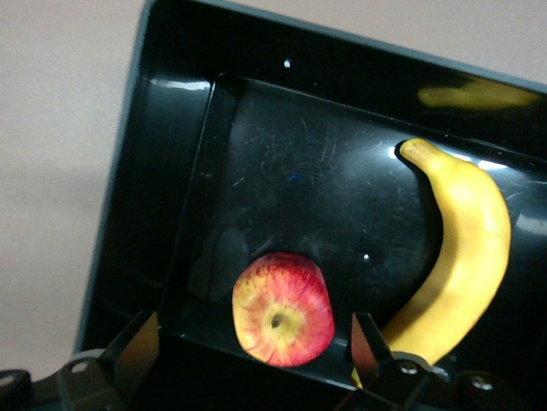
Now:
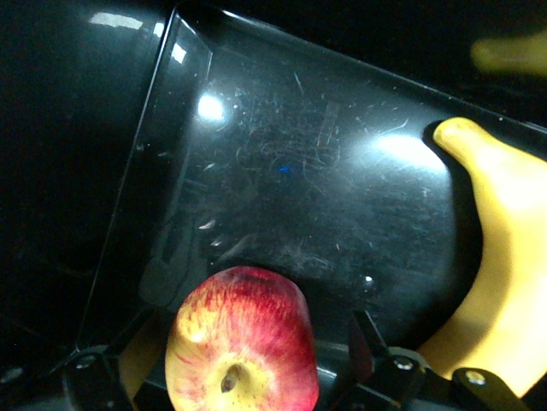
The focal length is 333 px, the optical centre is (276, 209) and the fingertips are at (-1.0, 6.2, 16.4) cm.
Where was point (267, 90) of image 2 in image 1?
[282, 129]
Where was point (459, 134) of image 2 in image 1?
[415, 149]
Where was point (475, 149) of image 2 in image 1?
[428, 159]
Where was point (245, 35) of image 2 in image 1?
[264, 94]
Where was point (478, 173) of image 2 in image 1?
[432, 176]
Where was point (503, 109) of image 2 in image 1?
[447, 128]
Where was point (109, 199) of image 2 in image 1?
[177, 214]
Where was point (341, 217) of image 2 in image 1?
[341, 214]
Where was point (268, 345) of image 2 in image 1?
[299, 295]
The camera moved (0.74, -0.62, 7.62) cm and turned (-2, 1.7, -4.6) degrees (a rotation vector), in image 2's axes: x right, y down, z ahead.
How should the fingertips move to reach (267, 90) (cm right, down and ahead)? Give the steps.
Match in image 1: (282, 129)
Lens distortion: small
With the camera's turn undone = (282, 129) rotated by (2, -1.7, 4.6) degrees = (279, 117)
Parallax in y = 117 − 90 = 27 px
Pixels from centre = 117 − 209 = -92 px
Depth = (focal length × move down − pixels from centre × move ahead) / parallax = (333 × (-0.62) − (-92) × 7.62) / 27 = (-206.46 − (-701.04)) / 27 = 494.58 / 27 = 18.3 cm
Right of the camera = (x − centre x) × depth / focal length = (267 − 276) × 18.3 / 333 = -0.5 cm
Down from the camera = (y − centre y) × depth / focal length = (90 − 209) × 18.3 / 333 = -6.5 cm
From the fingertips = (right, down, depth) − fingertips = (-0.5, -6.5, 18.3) − (-1.0, 6.2, 16.4) = (0.5, -12.7, 1.9) cm
Is that point where the fingertips would close? no
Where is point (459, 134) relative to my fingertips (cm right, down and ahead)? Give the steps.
Match in image 1: (415, 149)
Lens distortion: small
With the camera's turn undone = (415, 149) rotated by (2, -1.7, 4.6) degrees = (409, 149)
Parallax in x = 409 − 459 = -50 px
Pixels from centre = 409 − 276 = 133 px
Depth = (focal length × move right − pixels from centre × move ahead) / parallax = (333 × 0.74 − 133 × 7.62) / (-50) = (246.42 − 1013.46) / (-50) = -767.04 / (-50) = 15.3 cm
Right of the camera = (x − centre x) × depth / focal length = (459 − 276) × 15.3 / 333 = 8.4 cm
Down from the camera = (y − centre y) × depth / focal length = (134 − 209) × 15.3 / 333 = -3.4 cm
From the fingertips = (right, down, depth) − fingertips = (8.4, -3.4, 15.3) − (-1.0, 6.2, 16.4) = (9.4, -9.6, -1.1) cm
Is that point where the fingertips would close? no
